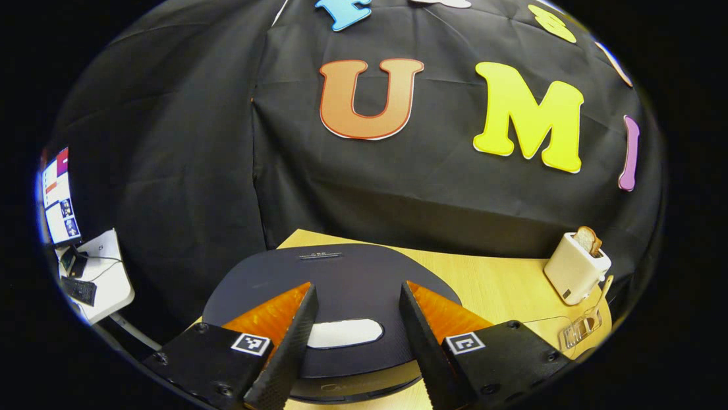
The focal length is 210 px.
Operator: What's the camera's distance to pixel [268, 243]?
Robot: 0.868 m
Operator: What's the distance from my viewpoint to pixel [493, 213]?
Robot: 0.478 m
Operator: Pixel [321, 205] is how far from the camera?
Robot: 0.680 m
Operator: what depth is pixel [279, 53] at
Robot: 0.550 m
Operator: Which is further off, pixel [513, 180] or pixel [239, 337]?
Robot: pixel [513, 180]
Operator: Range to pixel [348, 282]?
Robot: 0.169 m
